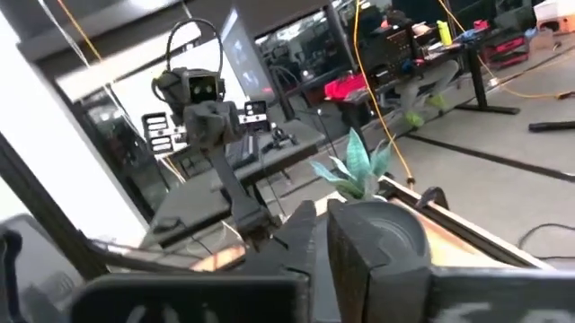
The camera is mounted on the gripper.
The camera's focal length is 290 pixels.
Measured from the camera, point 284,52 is 3.5 meters away.
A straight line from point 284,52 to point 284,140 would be 2.6 meters long.
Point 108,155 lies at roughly 3.3 meters from the camera.
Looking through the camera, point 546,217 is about 1.6 meters away.
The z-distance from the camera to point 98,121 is 3.2 meters.
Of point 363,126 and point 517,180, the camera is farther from point 363,126.
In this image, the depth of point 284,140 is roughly 1.1 meters.
